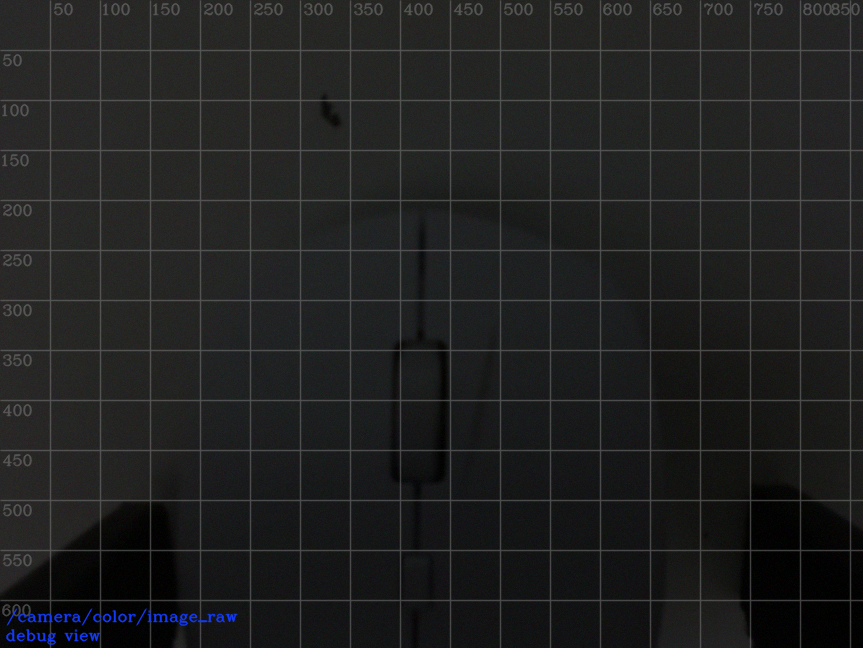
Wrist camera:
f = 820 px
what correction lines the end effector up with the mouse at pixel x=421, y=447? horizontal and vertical 0.2 inches left, then 0.9 inches up
